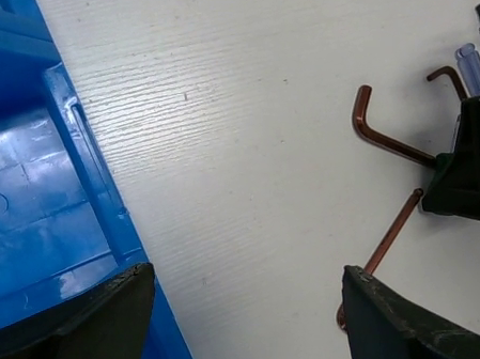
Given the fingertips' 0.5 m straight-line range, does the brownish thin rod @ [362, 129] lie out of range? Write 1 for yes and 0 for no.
0
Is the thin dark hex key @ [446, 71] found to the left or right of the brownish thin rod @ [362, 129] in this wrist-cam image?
right
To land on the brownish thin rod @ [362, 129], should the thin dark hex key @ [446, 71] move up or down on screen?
down
